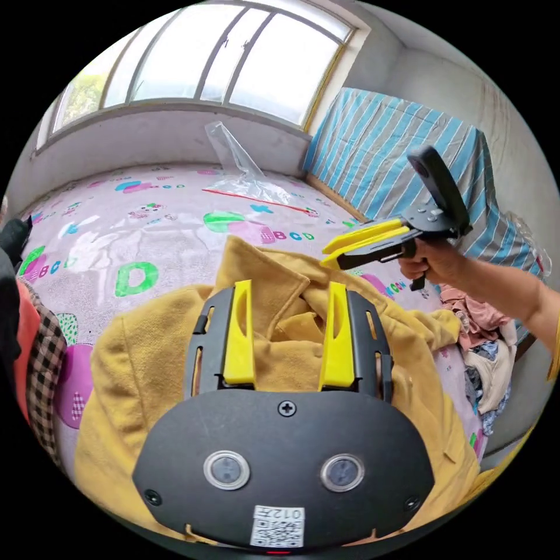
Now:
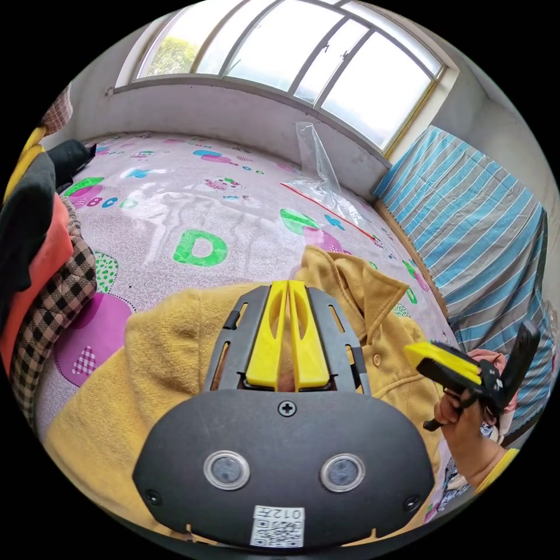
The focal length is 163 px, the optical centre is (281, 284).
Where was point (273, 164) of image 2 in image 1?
[193, 173]
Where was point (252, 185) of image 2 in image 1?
[174, 202]
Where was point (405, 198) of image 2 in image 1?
[332, 163]
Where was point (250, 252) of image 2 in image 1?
[179, 265]
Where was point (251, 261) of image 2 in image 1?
[180, 273]
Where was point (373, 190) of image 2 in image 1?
[300, 166]
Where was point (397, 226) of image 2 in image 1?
[331, 192]
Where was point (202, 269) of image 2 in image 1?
[140, 296]
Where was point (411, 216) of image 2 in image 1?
[342, 178]
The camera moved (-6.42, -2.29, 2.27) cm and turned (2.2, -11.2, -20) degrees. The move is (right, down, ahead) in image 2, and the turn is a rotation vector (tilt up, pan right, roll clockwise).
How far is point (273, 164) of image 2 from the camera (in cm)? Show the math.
Same point in image 1: (193, 173)
Lens distortion: too large to triangulate
Depth by eye ≈ 78.9 cm
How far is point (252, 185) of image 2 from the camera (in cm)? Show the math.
Same point in image 1: (174, 202)
Lens distortion: too large to triangulate
Depth by eye ≈ 48.8 cm
